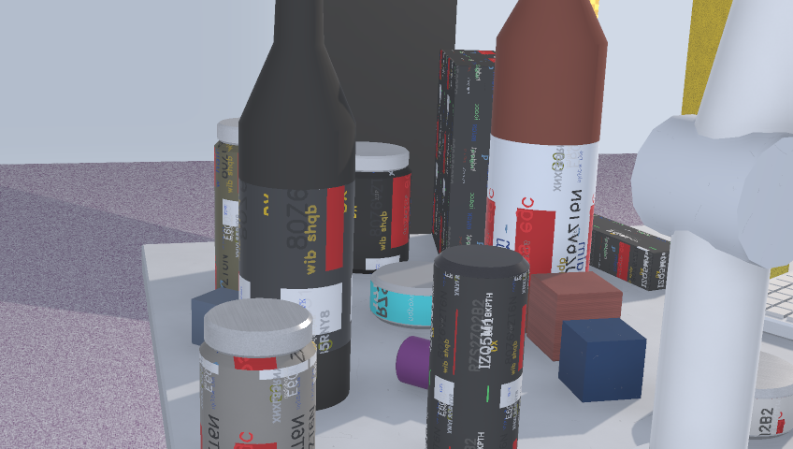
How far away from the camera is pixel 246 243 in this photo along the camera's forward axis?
26.52 inches

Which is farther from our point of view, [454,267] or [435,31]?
[435,31]

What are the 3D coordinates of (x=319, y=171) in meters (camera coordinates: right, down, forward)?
(-0.048, -0.033, 0.651)

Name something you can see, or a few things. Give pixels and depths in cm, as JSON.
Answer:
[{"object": "jar", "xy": [257, 376], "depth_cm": 55.6}]

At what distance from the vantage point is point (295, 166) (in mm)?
646

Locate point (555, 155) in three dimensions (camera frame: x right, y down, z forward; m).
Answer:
(0.123, -0.053, 0.811)

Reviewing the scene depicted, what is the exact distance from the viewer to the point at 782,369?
697 mm

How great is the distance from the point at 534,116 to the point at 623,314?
20.8 cm

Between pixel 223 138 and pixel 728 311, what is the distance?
0.48 meters

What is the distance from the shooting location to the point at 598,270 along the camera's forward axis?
3.374 ft

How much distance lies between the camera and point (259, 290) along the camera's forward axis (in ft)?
2.21

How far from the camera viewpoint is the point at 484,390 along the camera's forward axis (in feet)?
1.87

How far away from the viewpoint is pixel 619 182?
4.92 metres

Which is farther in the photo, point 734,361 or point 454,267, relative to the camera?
point 454,267

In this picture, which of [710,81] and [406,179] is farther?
[406,179]

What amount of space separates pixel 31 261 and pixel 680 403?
10.334ft

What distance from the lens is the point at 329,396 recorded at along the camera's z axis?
2.281 feet

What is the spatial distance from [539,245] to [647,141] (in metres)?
0.31
